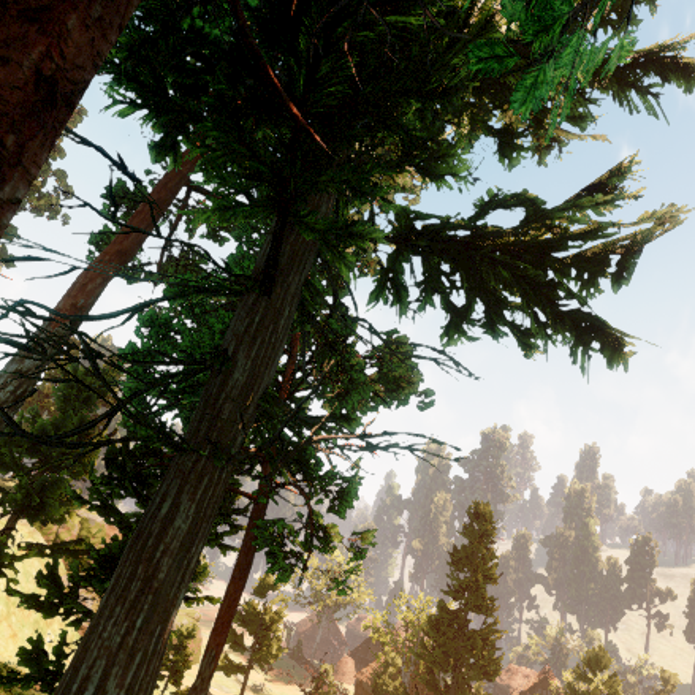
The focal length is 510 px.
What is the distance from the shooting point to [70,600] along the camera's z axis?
72.5ft

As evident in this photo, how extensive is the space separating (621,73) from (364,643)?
77145 mm

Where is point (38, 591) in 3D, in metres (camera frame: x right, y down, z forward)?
(-23.23, 18.84, 40.89)

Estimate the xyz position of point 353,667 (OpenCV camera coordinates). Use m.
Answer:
(1.19, 44.88, 68.55)

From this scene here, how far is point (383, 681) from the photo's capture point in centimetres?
4475

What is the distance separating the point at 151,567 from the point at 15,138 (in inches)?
397

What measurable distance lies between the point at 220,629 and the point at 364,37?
17.8m

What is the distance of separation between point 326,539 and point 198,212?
10.6m

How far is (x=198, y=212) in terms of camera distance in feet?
36.9

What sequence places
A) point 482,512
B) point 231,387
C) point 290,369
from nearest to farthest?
point 231,387, point 290,369, point 482,512

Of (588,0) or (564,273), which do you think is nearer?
(588,0)

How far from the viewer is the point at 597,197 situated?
11061 millimetres

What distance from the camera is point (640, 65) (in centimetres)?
1419

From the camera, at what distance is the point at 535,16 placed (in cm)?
185

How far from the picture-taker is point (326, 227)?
11.7 meters

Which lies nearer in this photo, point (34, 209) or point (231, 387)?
point (231, 387)

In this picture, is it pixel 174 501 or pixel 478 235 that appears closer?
pixel 174 501

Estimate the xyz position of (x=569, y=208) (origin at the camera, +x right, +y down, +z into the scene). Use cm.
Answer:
(547, -337, 1201)

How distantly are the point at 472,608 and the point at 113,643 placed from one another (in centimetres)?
3767

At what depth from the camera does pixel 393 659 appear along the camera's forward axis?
46482mm

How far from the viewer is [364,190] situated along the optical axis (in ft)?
36.6

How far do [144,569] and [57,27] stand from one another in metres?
10.3

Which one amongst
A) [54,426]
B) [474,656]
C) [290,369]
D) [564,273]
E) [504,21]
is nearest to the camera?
[504,21]
